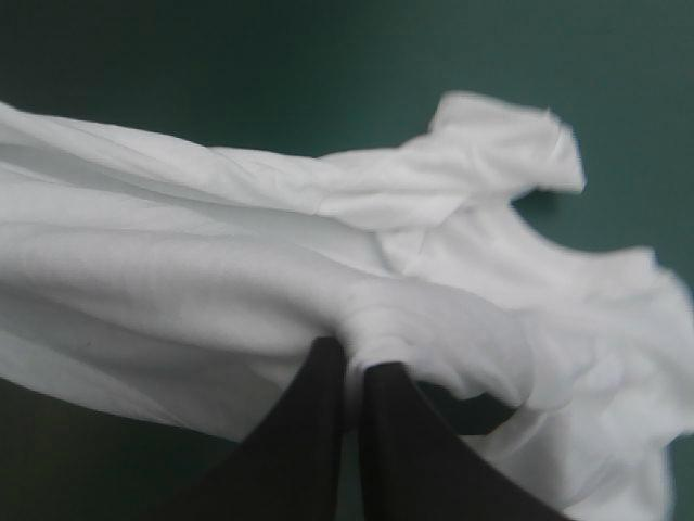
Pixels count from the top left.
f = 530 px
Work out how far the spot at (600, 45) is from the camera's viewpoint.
Depth: 42.6 cm.
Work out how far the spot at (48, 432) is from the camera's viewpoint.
Depth: 37.7 cm.
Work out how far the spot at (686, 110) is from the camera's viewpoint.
Depth: 40.8 cm.
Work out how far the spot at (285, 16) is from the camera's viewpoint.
Depth: 46.0 cm.
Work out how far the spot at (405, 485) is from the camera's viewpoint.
Depth: 6.6 cm.
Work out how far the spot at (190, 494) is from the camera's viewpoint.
Depth: 6.4 cm.
